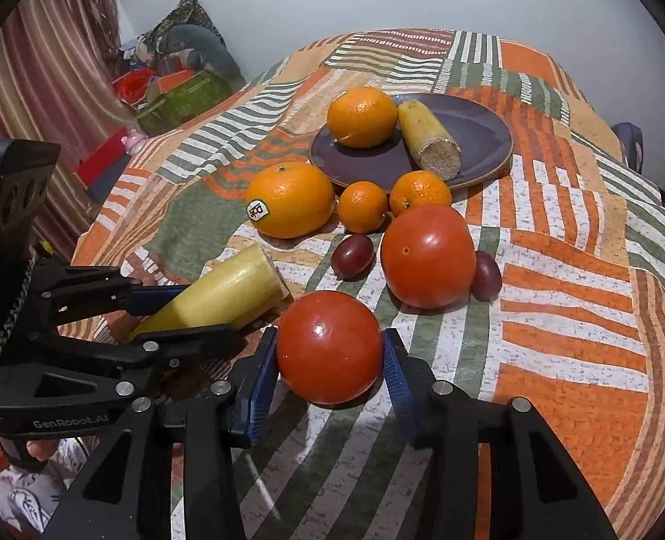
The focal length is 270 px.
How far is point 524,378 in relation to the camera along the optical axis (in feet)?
0.300

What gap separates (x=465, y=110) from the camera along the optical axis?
0.228 m

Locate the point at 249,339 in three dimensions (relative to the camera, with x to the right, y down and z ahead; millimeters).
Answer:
(-44, 38, 140)

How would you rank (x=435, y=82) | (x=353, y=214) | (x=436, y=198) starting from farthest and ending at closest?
(x=435, y=82) > (x=353, y=214) > (x=436, y=198)

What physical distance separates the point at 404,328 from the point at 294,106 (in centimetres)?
32.8

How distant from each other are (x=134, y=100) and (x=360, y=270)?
5.842ft

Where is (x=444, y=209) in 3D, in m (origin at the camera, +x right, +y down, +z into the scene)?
(0.053, -0.028, 0.119)

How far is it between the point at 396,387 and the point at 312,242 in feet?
0.380

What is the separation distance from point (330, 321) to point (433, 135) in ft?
0.507

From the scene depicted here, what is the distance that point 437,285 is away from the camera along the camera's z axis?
4.44 inches

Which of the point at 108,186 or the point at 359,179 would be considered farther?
the point at 108,186

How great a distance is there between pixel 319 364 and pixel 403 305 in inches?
2.44

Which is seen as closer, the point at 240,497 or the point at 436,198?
the point at 240,497

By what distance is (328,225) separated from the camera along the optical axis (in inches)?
7.45

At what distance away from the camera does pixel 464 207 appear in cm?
16.7

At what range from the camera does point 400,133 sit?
245 mm

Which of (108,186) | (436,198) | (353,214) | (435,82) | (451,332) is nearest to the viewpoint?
(451,332)

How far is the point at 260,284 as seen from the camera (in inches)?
5.22

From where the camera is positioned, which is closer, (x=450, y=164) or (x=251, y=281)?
(x=251, y=281)

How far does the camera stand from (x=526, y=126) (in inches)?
9.67

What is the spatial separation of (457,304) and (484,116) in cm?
20.9

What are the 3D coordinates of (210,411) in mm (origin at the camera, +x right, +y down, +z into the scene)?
(-35, 40, 65)

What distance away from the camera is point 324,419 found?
4.15 inches
